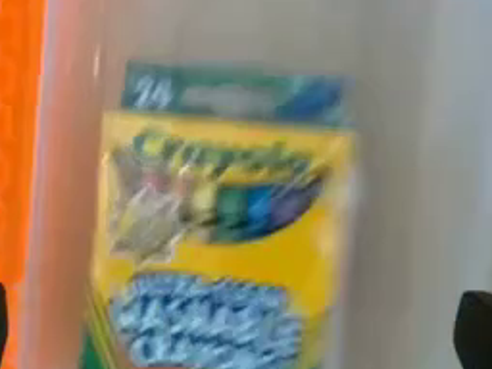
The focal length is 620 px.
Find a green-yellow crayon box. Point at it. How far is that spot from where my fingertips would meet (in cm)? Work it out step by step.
Where the fingertips would meet: pixel (234, 320), depth ≈ 11.0 cm
Green-yellow crayon box: pixel (220, 271), depth ≈ 17.6 cm
Forward = object depth - fingertip depth = 17.6 - 11.0 = 6.6 cm
Right of the fingertips ≈ 0.2 cm
Down from the fingertips ≈ -0.2 cm
Straight-line distance = √(forward² + right² + down²) = √(6.6² + 0.2² + (-0.2)²) = 6.6 cm
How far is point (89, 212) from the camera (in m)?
0.187
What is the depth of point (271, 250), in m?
0.174
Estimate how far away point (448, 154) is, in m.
0.203
